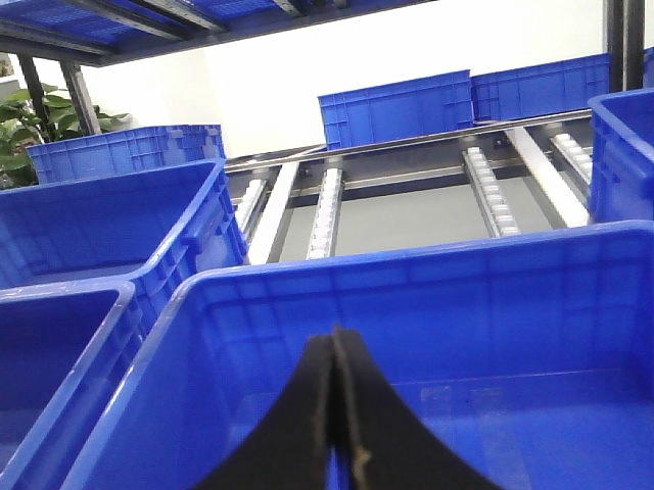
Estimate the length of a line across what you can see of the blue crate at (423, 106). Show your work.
Physical span ≈ 38.7 cm
Edge pixels: (324, 124), (470, 98)
Apparent span = √((470 - 324)² + (124 - 98)²) = 148 px
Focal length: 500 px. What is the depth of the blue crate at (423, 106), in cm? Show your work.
Distance from the camera = focal length · physical span / apparent span = 500 · 38.7 / 148 = 130.7 cm
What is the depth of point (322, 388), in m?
0.088
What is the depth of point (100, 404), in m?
0.371
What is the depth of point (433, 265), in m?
0.437
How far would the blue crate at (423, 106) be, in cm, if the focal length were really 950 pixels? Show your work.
Distance from the camera = focal length · physical span / apparent span = 950 · 38.7 / 148 = 248.4 cm
